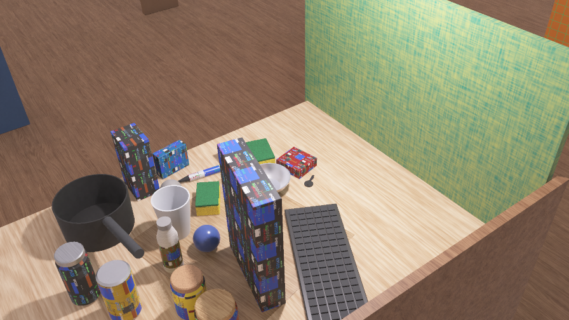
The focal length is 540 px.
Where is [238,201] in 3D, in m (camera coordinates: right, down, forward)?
(-0.087, 0.078, 1.006)

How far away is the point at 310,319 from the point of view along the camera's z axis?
105.7cm

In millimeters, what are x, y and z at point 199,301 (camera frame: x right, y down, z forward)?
(-158, 265, 999)

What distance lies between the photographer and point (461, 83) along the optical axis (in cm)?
116.7

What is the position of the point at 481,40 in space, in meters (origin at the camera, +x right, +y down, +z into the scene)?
(0.397, -0.241, 1.082)

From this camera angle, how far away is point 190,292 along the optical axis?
3.359 ft

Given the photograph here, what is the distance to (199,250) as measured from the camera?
3.952 ft

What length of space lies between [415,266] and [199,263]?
47.7 centimetres

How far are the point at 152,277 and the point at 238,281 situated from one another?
0.625 ft

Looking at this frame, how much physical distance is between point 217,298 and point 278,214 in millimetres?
209

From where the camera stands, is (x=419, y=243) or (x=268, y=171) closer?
(x=419, y=243)

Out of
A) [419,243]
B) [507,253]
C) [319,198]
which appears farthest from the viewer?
[319,198]

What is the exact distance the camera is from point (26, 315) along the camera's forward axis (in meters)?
1.100

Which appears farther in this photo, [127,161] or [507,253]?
[127,161]

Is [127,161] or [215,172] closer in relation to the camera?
[127,161]

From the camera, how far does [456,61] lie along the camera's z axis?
1155mm

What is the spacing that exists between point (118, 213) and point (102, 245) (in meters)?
0.086

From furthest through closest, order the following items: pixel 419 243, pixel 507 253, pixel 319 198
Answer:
pixel 319 198
pixel 419 243
pixel 507 253

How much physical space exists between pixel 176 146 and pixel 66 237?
0.357 m

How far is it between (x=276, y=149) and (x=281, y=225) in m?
0.576

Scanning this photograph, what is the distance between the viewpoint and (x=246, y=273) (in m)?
1.128

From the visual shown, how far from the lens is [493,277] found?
1089 millimetres

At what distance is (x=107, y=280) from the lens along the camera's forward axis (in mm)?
1010
